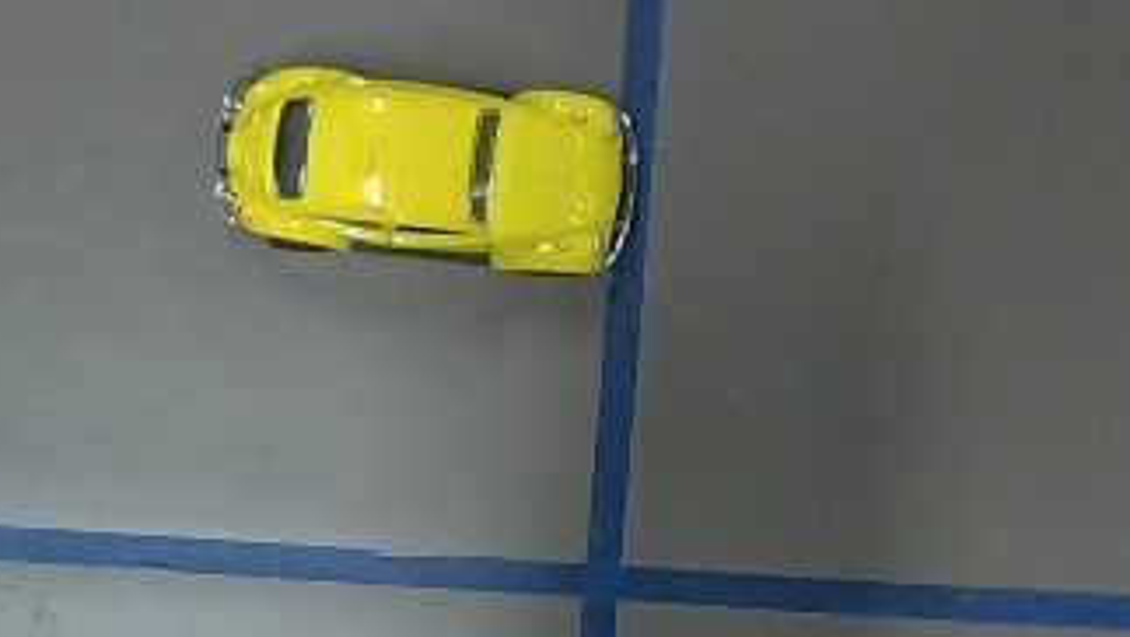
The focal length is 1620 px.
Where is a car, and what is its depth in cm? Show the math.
Position in the image: (341, 159)
Endpoints: (221, 148), (635, 190)
Span in pixels = sqrt((635 - 221)^2 + (190 - 148)^2) = 416 px
Real span ≈ 11.1 cm
Distance = focal length * real span / span in pixels = 1620 * 11.1 / 416 = 43.2 cm
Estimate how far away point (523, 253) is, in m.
0.425
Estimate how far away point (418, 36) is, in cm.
44.4
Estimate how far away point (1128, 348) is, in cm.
44.7
